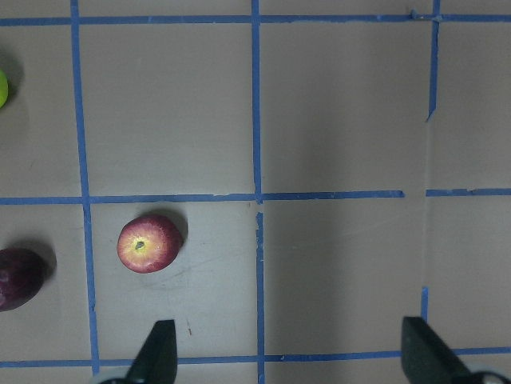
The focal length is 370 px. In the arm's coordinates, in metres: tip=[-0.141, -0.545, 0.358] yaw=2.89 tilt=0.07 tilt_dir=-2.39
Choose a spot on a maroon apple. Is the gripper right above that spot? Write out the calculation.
Maroon apple: pixel (17, 277)
Spot straight below the gripper: (259, 219)
Offset right in the image ≈ -0.306 m
Offset up in the image ≈ -0.056 m
Image right, in the arm's axes = (cos(yaw), sin(yaw)) = (cos(2.89), sin(2.89)) = (-0.969, 0.249)
Image up, in the arm's axes = (-sin(yaw), cos(yaw)) = (-0.249, -0.969)
Move = offset right × image right + offset up × image up = -0.306 × (-0.969, 0.249) + (-0.056) × (-0.249, -0.969) = (0.310, -0.022) m
New position = tip + move = (-0.141, -0.545) + (0.310, -0.022) = (0.169, -0.567) m
Length of the move = √(0.310² + (-0.022)²) = 0.311 m
Lined up (within 0.02 m)? 0.311 ≥ 0.02, so no
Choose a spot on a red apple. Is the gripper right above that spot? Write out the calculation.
Red apple: pixel (149, 242)
Spot straight below the gripper: (259, 219)
Offset right in the image ≈ -0.139 m
Offset up in the image ≈ -0.017 m
Image right, in the arm's axes = (cos(yaw), sin(yaw)) = (cos(2.89), sin(2.89)) = (-0.969, 0.249)
Image up, in the arm's axes = (-sin(yaw), cos(yaw)) = (-0.249, -0.969)
Move = offset right × image right + offset up × image up = -0.139 × (-0.969, 0.249) + (-0.017) × (-0.249, -0.969) = (0.139, -0.018) m
New position = tip + move = (-0.141, -0.545) + (0.139, -0.018) = (-0.002, -0.563) m
Length of the move = √(0.139² + (-0.018)²) = 0.140 m
Lined up (within 0.02 m)? 0.140 ≥ 0.02, so no
